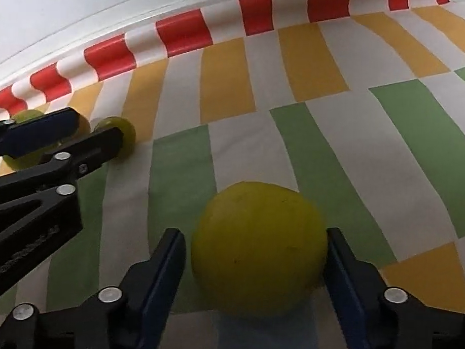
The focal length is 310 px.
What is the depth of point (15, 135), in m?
0.135
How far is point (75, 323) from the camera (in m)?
0.064
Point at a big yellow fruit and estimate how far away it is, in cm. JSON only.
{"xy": [260, 240], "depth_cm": 9.1}
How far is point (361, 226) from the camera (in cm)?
13.2
